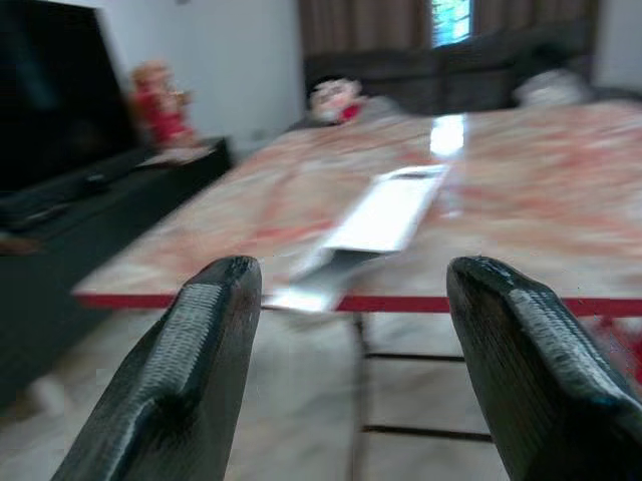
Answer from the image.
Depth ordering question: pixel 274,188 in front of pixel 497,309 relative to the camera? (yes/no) no
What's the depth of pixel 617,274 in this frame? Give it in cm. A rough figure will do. 34cm
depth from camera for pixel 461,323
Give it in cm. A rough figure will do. 10cm
